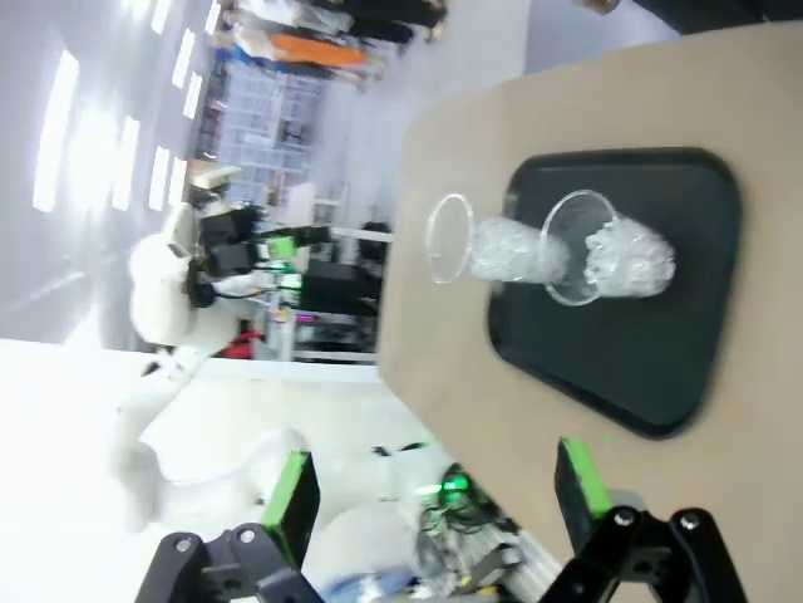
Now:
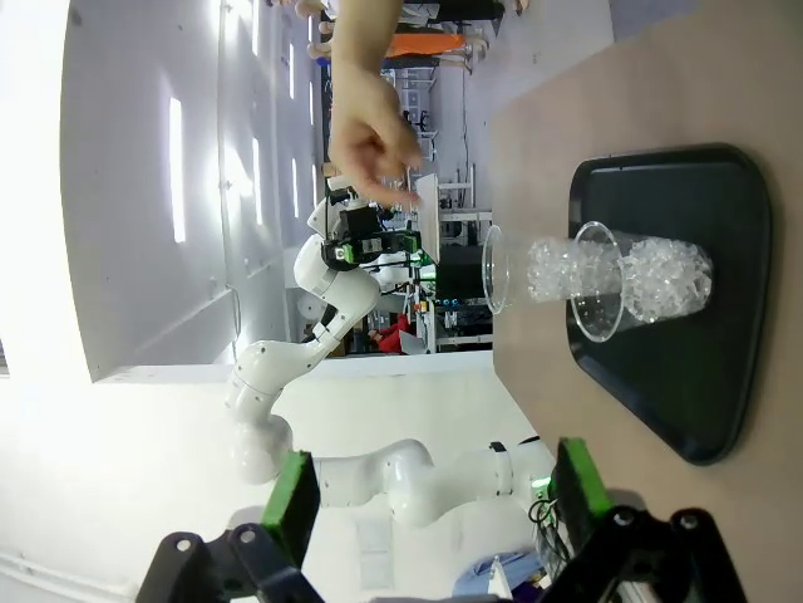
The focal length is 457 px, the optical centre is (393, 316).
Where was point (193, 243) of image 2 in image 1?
[57, 215]
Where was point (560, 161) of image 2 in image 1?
[487, 163]
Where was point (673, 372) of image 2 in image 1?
[614, 358]
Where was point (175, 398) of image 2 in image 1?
[25, 373]
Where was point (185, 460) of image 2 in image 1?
[31, 445]
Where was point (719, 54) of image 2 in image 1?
[702, 74]
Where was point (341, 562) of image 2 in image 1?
hidden
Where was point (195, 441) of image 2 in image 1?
[43, 424]
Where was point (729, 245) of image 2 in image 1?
[692, 235]
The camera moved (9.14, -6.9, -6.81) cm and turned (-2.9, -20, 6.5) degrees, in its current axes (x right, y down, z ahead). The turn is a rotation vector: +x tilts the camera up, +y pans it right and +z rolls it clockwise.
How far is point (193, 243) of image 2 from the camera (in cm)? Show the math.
Same point in image 1: (57, 215)
Lens distortion: too large to triangulate
Depth by eye ≈ 299.2 cm
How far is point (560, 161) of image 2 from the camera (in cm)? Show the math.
Same point in image 1: (487, 163)
Lens distortion: too large to triangulate
Depth by eye ≈ 70.3 cm
